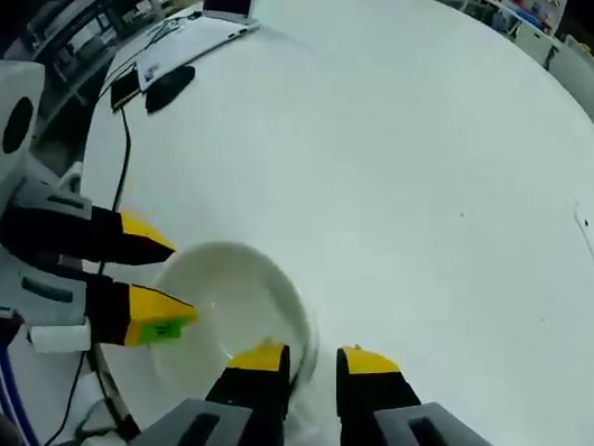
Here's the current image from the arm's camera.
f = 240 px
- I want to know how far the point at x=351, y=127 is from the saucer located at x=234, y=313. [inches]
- roughly 7.9 in
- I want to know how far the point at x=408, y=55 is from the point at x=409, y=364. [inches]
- roughly 16.1 in
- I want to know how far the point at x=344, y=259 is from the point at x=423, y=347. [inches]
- roughly 3.7 in
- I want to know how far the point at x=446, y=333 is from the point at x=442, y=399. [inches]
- roughly 2.3 in
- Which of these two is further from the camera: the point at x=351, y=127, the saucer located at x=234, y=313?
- Probably the point at x=351, y=127.
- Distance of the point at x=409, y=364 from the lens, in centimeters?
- About 13.7 cm from the camera.
